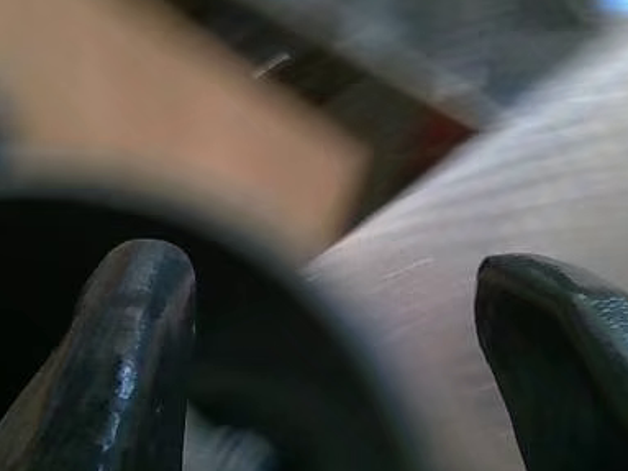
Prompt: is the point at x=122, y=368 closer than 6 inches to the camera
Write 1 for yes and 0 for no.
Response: 1

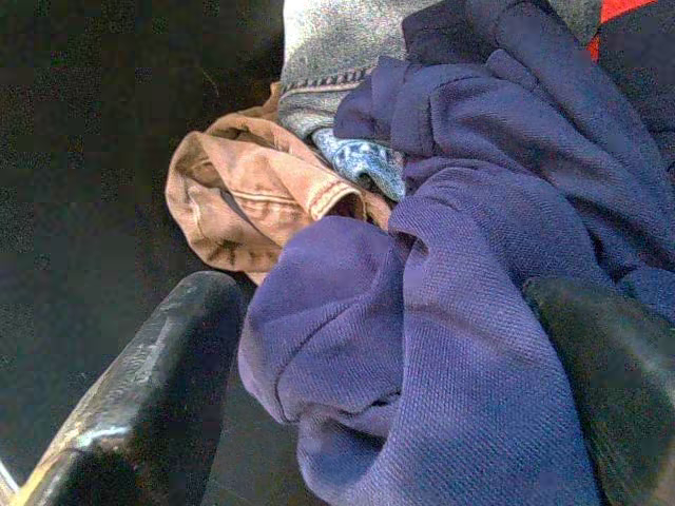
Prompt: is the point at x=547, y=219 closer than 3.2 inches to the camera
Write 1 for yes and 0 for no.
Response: 0

